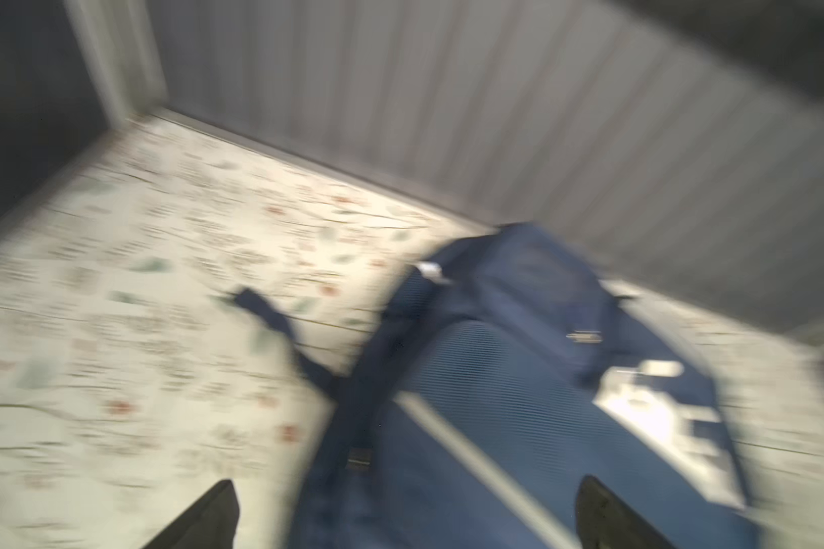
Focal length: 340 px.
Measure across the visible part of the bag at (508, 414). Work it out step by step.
Physical size ≈ 36.1 cm
Opposite edges: (333, 414), (724, 414)
Size in pixels = 724 − 333 = 391 px
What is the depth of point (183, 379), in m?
0.295
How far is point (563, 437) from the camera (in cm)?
23.0
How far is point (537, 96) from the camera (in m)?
0.418
